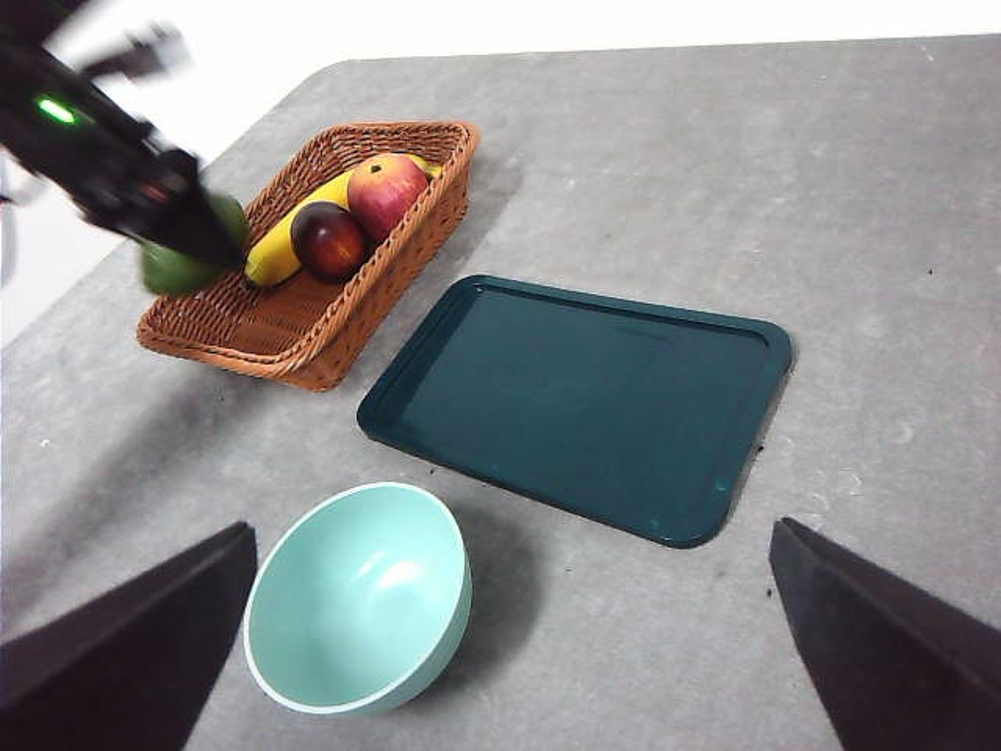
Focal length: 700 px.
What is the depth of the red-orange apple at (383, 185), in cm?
57.2
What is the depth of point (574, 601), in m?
0.375
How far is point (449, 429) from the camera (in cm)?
47.4
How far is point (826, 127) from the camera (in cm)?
56.8
